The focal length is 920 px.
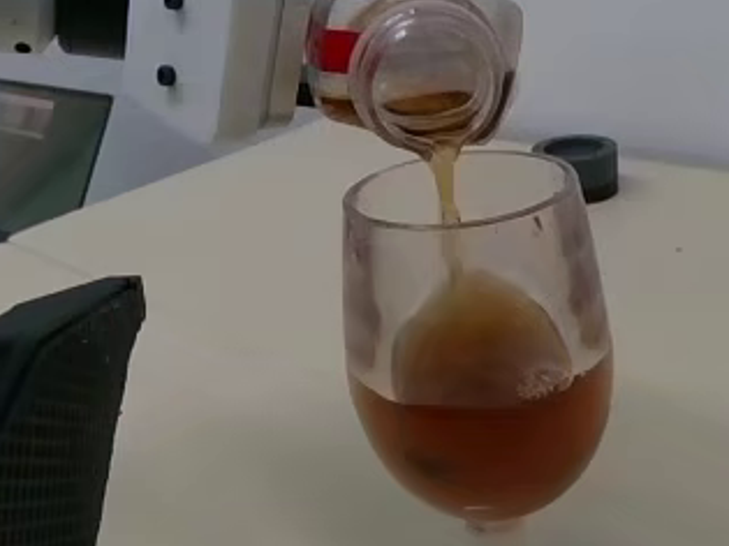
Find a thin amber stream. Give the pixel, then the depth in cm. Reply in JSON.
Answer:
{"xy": [443, 188], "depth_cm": 24.6}

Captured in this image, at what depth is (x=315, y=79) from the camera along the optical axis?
0.25 metres

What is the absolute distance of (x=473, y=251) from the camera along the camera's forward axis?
0.723 feet

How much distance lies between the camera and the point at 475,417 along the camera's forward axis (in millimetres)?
229

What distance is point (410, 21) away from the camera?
23.0 cm

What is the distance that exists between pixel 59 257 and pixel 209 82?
21.51 inches

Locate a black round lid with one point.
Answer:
(575, 156)

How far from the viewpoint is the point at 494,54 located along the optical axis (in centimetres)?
23.8

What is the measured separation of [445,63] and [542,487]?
0.11 meters

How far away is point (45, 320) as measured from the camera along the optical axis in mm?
80

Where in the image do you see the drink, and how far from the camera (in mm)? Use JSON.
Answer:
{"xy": [480, 438], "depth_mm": 231}

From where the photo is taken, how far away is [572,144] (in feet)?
2.27

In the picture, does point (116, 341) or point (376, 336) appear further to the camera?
point (376, 336)

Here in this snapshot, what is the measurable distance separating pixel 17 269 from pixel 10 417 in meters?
0.71

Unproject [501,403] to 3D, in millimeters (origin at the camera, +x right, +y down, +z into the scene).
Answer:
(34, 32, 228)

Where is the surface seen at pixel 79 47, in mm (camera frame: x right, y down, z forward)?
(-89, -71, 281)

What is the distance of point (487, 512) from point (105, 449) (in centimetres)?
17.3

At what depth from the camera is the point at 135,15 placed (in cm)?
24.2

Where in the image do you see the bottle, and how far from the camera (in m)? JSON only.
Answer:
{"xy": [415, 56], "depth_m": 0.233}
